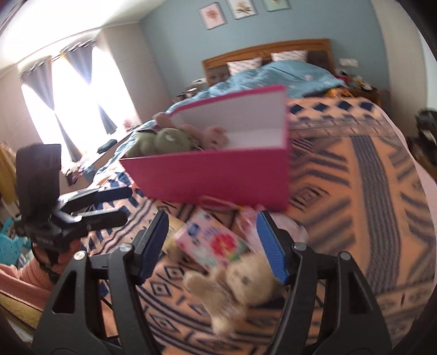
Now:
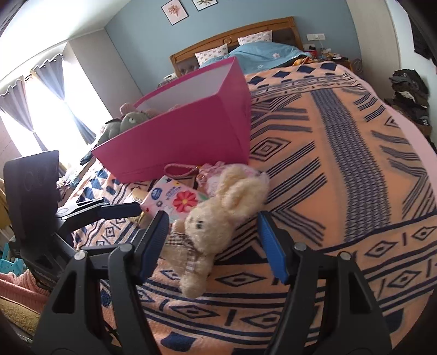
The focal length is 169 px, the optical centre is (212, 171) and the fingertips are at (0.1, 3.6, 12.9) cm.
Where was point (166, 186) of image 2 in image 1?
[204, 224]
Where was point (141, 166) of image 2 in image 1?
[174, 189]
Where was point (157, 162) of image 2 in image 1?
[192, 189]
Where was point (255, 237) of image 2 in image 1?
[286, 287]
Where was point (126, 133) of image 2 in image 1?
[166, 157]
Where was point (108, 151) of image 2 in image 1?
[139, 166]
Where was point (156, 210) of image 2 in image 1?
[191, 249]
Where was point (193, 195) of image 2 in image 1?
[231, 239]
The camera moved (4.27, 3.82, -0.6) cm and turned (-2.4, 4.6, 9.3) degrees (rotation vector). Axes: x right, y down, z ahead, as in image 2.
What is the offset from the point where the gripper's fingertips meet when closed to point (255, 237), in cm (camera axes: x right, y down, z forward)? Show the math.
Same point in image 1: (286, 287)
Lens distortion: too large to triangulate
Depth by eye ≈ 14.6 cm
Right of the camera ≈ 4.1 cm
Down from the camera ≈ 6.2 cm
From the fingertips = (right, down, depth) - fingertips = (4.1, 6.2, 14.6) - (0.1, 3.6, 12.9) = (4.0, 2.6, 1.7) cm
Between the fingers? no
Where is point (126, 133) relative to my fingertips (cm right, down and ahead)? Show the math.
Same point in image 1: (166, 157)
Lens distortion: too large to triangulate
Depth by eye ≈ 21.2 cm
Right of the camera ≈ -12.1 cm
Down from the camera ≈ -5.3 cm
From the fingertips = (right, down, depth) - fingertips = (-12.1, -5.3, 21.2) - (0.1, 3.6, 12.9) = (-12.2, -8.9, 8.3) cm
Between the fingers? no
